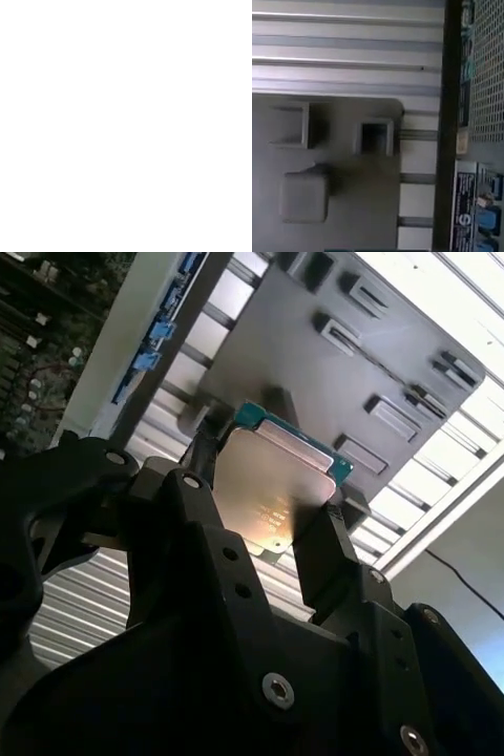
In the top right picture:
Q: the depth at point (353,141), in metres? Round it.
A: That's 0.37 m.
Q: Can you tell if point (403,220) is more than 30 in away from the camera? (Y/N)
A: N
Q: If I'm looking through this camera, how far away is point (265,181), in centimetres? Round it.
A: It's about 41 cm away.
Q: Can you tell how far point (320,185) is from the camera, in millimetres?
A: About 270 mm.
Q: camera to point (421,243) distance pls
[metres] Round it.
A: Looks like 0.42 m.
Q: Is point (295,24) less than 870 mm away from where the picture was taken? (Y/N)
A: Y
